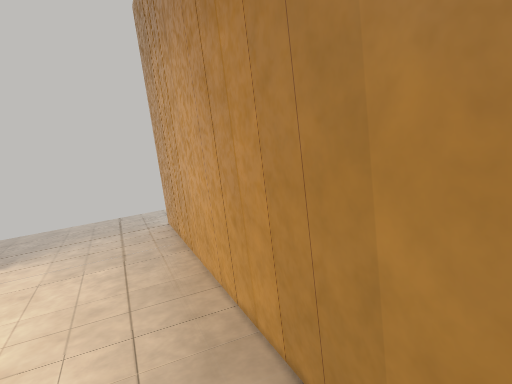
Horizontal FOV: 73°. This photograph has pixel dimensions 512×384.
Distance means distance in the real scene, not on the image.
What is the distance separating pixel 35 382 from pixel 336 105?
159.3 centimetres

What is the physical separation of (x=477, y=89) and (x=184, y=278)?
2.141 m

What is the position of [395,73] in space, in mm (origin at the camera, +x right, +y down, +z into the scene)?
(247, -209, 610)

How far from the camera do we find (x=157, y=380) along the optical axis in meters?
1.333

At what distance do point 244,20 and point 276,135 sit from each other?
41.6 centimetres

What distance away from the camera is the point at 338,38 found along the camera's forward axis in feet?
2.406

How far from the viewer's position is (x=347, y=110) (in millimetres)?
747

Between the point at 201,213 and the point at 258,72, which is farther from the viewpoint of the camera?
the point at 201,213

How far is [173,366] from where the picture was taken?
4.613 ft

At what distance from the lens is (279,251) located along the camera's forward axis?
3.996ft

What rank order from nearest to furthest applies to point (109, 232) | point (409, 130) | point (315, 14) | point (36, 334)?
point (409, 130) → point (315, 14) → point (36, 334) → point (109, 232)

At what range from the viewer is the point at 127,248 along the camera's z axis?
3.250m

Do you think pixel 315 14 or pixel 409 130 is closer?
pixel 409 130

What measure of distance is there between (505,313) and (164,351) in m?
1.377

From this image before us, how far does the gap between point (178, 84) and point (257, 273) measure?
142.6 cm

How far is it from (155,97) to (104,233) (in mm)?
1739

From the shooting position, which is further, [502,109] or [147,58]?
[147,58]

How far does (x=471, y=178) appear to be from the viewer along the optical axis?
0.513 meters

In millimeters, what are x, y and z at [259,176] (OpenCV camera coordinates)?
(13, -57, 1268)

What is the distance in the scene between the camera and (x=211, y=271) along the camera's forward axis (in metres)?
2.338

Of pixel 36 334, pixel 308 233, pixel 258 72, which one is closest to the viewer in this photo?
pixel 308 233

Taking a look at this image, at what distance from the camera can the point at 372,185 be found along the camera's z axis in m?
0.715

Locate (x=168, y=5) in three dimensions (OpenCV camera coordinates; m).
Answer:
(-0.545, -1.162, 2.149)
